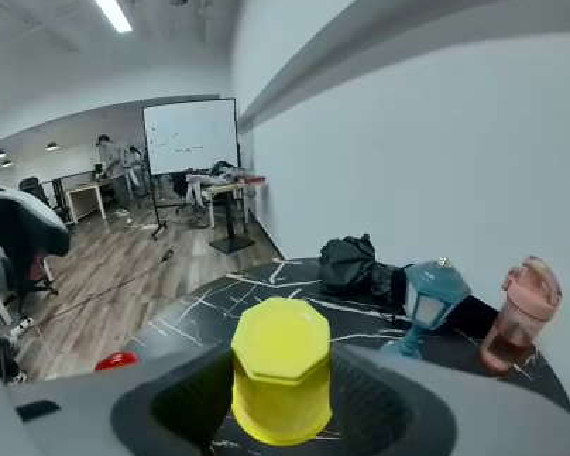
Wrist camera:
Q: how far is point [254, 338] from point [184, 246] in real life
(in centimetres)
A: 257.0
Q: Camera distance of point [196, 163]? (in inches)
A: 103.6
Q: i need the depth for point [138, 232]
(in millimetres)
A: 2804
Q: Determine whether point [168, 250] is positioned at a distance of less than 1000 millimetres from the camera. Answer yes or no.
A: No.
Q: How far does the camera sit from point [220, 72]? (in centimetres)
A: 331.8
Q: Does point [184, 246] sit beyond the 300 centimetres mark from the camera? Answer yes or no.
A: No.
